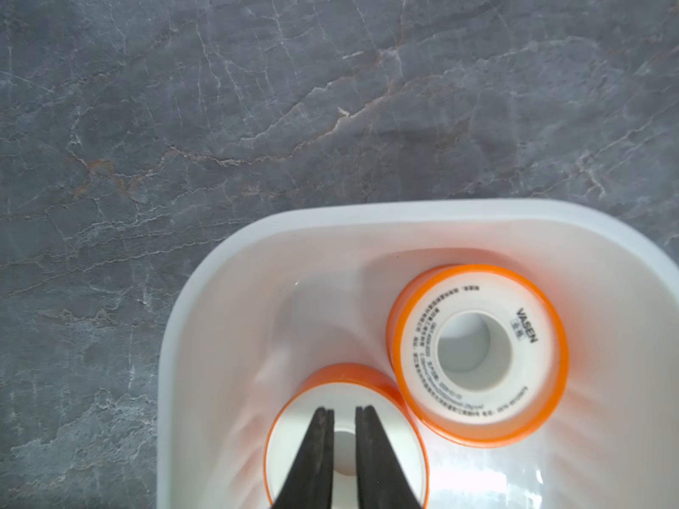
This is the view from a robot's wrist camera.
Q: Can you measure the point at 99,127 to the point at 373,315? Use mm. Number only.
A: 193
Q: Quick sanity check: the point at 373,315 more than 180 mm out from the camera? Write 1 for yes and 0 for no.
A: 0
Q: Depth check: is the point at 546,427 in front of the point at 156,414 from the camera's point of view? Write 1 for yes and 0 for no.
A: 1
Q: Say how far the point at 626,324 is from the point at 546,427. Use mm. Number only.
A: 66
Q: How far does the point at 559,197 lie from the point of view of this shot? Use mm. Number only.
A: 143
